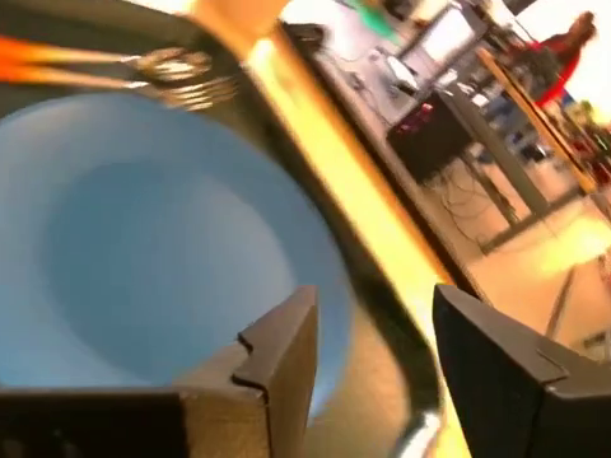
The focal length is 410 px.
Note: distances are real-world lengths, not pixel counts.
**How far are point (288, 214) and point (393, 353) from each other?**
0.152 meters

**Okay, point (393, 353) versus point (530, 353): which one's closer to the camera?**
Point (530, 353)

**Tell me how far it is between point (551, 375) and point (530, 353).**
0.007 meters

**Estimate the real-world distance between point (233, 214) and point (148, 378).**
0.134 meters

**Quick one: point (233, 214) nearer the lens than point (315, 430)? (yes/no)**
No

